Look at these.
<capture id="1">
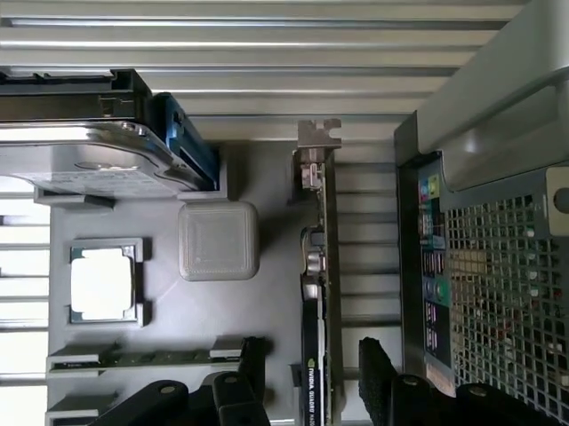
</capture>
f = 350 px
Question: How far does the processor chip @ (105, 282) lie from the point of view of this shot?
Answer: 24.7 cm

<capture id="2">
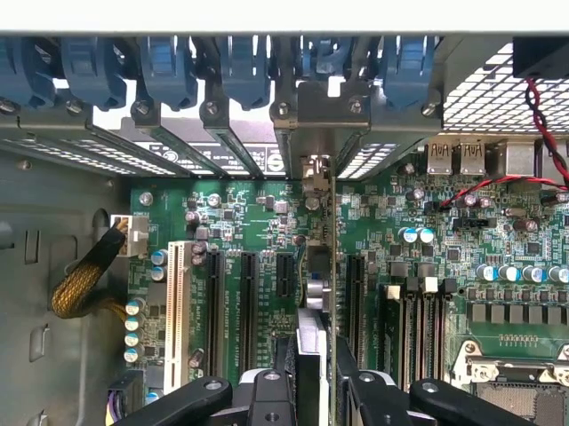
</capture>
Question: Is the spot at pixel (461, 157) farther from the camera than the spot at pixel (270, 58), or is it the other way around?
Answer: the spot at pixel (461, 157)

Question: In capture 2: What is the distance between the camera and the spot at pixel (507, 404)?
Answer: 19.8 cm

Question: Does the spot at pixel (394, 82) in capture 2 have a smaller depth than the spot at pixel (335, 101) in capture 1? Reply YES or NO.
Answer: YES

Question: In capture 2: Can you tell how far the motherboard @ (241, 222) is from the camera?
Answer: 21.0 cm

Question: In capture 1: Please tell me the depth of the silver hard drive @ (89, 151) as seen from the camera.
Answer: 13.7 cm

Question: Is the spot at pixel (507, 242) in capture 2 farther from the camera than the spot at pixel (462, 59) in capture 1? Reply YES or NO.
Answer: NO

